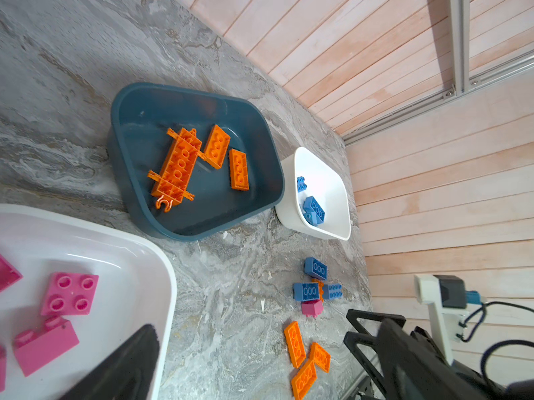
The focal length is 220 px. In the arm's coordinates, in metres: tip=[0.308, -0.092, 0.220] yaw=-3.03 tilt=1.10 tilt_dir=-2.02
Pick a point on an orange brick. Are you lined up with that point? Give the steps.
Orange brick: at (291, 332)
Spot straight below the gripper: (115, 320)
Gap right in the image ≈ 0.287 m
Gap up in the image ≈ -0.031 m
Image right, in the arm's axes = (cos(yaw), sin(yaw)) = (cos(-3.03), sin(-3.03)) = (-0.994, -0.111)
Image up, in the arm's axes = (-sin(yaw), cos(yaw)) = (0.111, -0.994)
Move = gap right * image right + gap up * image up = 0.287 * (-0.994, -0.111) + (-0.031) * (0.111, -0.994) = (-0.289, -0.001) m
Goal = tip + move = (0.308, -0.092) + (-0.289, -0.001) = (0.019, -0.093) m
Distance to move = sqrt((-0.289)^2 + (-0.001)^2) = 0.289 m
Lined up (within 0.02 m)? 0.289 >= 0.02, so no
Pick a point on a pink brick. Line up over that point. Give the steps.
Pink brick: at (38, 347)
Spot straight below the gripper: (115, 320)
Gap right in the image ≈ -0.055 m
Gap up in the image ≈ -0.014 m
Image right, in the arm's axes = (cos(yaw), sin(yaw)) = (cos(-3.03), sin(-3.03)) = (-0.994, -0.111)
Image up, in the arm's axes = (-sin(yaw), cos(yaw)) = (0.111, -0.994)
Move = gap right * image right + gap up * image up = -0.055 * (-0.994, -0.111) + (-0.014) * (0.111, -0.994) = (0.053, 0.020) m
Goal = tip + move = (0.308, -0.092) + (0.053, 0.020) = (0.361, -0.072) m
Distance to move = sqrt(0.053^2 + 0.020^2) = 0.057 m
Lined up to begin with (within 0.02 m)? 0.057 >= 0.02, so no
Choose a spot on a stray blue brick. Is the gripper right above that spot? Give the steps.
Stray blue brick: at (305, 290)
Spot straight below the gripper: (115, 320)
Gap right in the image ≈ 0.322 m
Gap up in the image ≈ 0.036 m
Image right, in the arm's axes = (cos(yaw), sin(yaw)) = (cos(-3.03), sin(-3.03)) = (-0.994, -0.111)
Image up, in the arm's axes = (-sin(yaw), cos(yaw)) = (0.111, -0.994)
Move = gap right * image right + gap up * image up = 0.322 * (-0.994, -0.111) + 0.036 * (0.111, -0.994) = (-0.316, -0.072) m
Goal = tip + move = (0.308, -0.092) + (-0.316, -0.072) = (-0.008, -0.164) m
Distance to move = sqrt((-0.316)^2 + (-0.072)^2) = 0.324 m
Lined up (within 0.02 m)? 0.324 >= 0.02, so no
